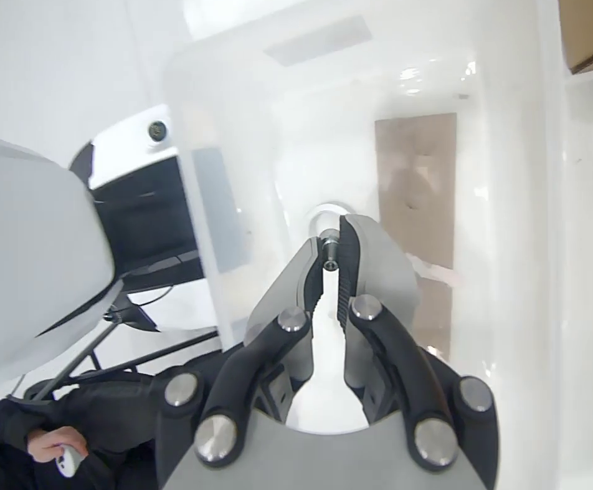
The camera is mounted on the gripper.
Camera distance of the spot at <55, 126>? [metres] Round it. 1.26 m
Camera distance of the spot at <428, 273>? [metres] Round it. 0.24 m
Camera distance of the spot at <308, 412>? [metres] Round it. 0.31 m
